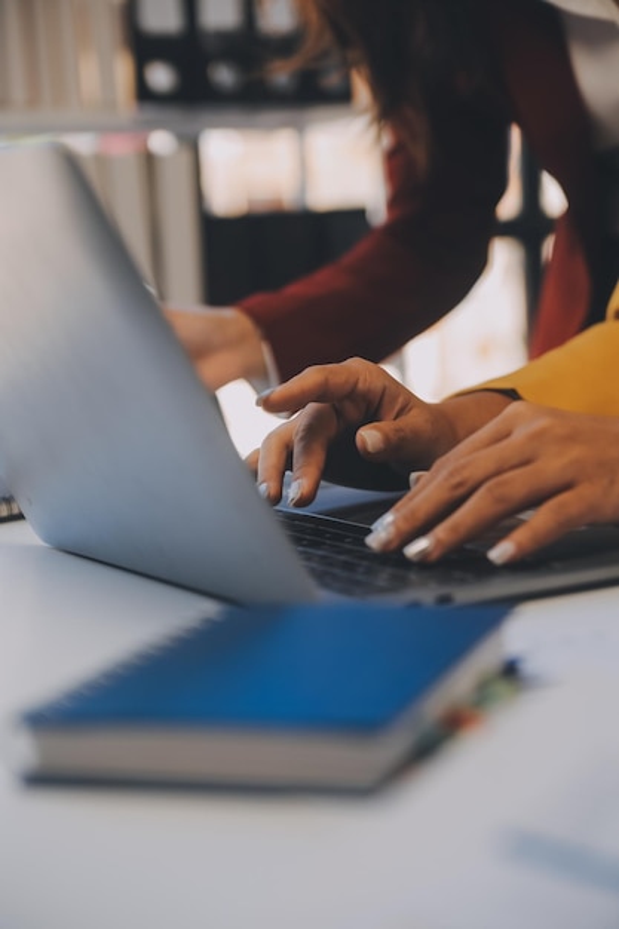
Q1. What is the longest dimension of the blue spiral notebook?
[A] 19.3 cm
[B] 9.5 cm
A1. [A]

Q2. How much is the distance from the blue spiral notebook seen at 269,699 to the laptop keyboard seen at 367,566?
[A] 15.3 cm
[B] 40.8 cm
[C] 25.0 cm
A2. [C]

